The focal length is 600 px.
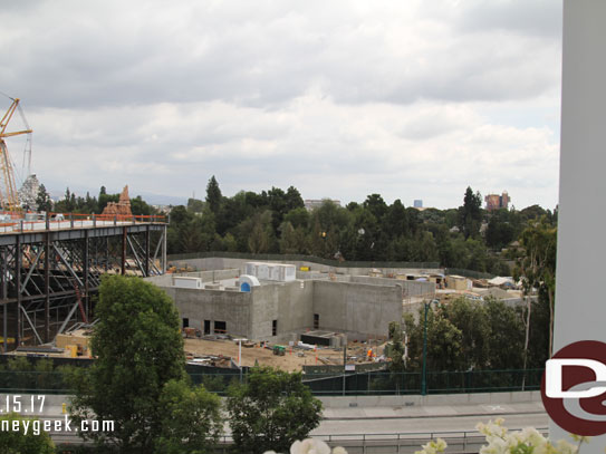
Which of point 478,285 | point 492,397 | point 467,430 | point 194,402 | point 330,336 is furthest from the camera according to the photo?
point 478,285

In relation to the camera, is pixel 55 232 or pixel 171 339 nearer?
pixel 171 339

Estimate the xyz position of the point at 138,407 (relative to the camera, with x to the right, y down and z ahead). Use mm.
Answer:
(-5640, 6218, 20547)

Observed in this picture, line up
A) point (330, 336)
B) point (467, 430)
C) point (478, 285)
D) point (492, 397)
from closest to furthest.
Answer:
point (467, 430)
point (492, 397)
point (330, 336)
point (478, 285)

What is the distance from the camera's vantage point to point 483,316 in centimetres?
3547

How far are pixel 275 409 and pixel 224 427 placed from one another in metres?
6.65

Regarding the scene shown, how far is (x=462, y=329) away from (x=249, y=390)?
18.4 metres

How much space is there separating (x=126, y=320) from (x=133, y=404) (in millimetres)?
2955

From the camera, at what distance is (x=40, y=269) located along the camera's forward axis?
189 feet

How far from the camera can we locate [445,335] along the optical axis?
33.2 meters

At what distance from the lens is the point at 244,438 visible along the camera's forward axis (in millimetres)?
20318

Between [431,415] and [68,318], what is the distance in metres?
30.5

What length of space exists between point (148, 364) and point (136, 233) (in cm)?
4193

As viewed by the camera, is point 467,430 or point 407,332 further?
point 407,332

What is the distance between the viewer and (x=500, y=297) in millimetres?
53699

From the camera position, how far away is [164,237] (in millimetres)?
64731

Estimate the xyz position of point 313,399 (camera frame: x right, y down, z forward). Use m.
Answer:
(0.35, 5.98, 20.64)

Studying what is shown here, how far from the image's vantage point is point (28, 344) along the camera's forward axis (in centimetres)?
4475

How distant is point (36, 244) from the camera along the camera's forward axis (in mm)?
47874

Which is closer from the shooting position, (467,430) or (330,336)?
(467,430)

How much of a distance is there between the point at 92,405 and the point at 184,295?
25099mm

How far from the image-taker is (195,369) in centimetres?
3083

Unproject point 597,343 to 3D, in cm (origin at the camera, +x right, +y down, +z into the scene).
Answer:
(196, 77, 397)
